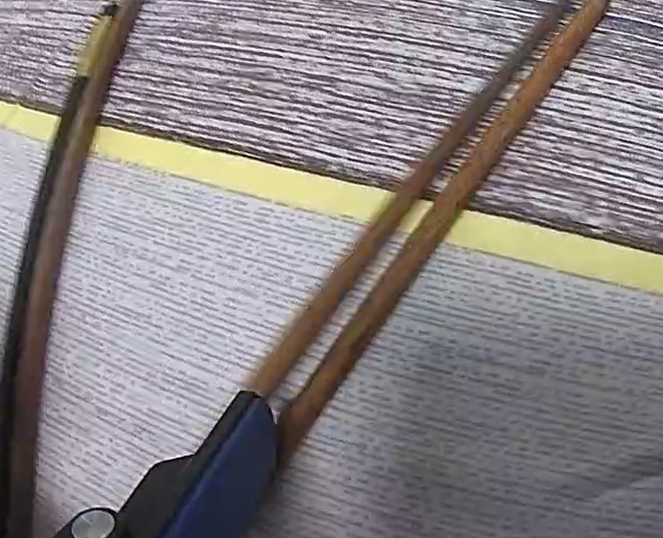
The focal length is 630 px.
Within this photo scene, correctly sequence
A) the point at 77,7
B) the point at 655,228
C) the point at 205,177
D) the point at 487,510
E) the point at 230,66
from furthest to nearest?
the point at 77,7, the point at 230,66, the point at 205,177, the point at 655,228, the point at 487,510

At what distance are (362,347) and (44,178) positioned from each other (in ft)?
0.38

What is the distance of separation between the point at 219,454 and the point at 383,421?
42mm

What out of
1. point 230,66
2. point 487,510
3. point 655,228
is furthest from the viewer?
point 230,66

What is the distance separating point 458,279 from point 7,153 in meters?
0.16

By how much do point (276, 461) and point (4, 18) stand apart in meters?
0.24

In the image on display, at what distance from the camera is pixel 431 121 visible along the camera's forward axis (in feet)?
0.55

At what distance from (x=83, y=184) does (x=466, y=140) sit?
11.4cm

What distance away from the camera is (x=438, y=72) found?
175mm

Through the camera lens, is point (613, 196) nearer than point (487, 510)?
No

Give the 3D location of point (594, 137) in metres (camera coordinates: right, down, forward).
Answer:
(0.070, -0.035, 0.154)

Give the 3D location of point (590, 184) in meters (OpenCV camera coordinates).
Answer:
(0.065, -0.021, 0.147)

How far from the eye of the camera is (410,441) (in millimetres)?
126

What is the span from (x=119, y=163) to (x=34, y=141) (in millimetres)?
43

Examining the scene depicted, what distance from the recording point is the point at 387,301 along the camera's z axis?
14.0 centimetres

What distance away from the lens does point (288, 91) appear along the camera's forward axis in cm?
18.2

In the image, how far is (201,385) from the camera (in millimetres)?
141

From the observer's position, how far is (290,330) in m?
0.14

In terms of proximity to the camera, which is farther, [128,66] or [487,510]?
[128,66]

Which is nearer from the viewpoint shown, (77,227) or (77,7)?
(77,227)

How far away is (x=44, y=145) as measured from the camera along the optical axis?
0.19 meters

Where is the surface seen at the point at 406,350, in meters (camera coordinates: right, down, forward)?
(0.016, 0.018, 0.136)

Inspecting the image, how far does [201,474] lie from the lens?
0.09 meters
